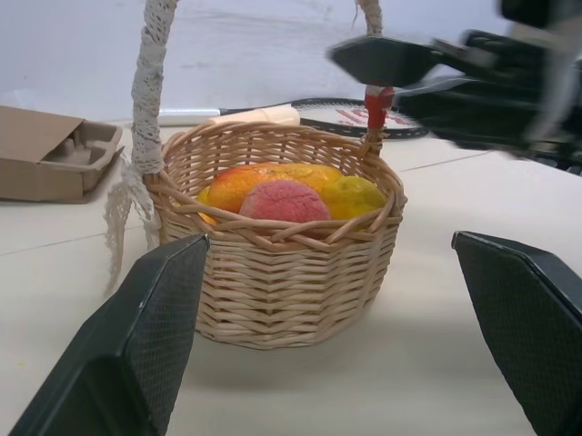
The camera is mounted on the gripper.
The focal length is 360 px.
If I drew a straight line from the surface at [224, 333] to the surface at [549, 365], how long would it be in centimeters?
Roughly 20.4 centimetres.
Please report the distance between the lens and the pink peach seen at [284, 203]. Report lengths in centimeters.
Roughly 22.3 centimetres.
Quick one: depth of the yellow lemon seen at [354, 193] in centimeters?
Roughly 28.1 centimetres.
Based on this photo, what's the distance between the yellow lemon seen at [354, 193] and the orange-yellow mango seen at [244, 182] in centimeters?
Roughly 8.7 centimetres.
The surface at [359, 312] is how far from the camera in centimeters?
Roughly 26.8 centimetres.
So which is further, the surface at [549, 365] or the orange-yellow mango seen at [244, 182]?
The orange-yellow mango seen at [244, 182].
How far away from the viewer does the surface at [525, 252] sit in centimeters?
Roughly 7.5 centimetres.
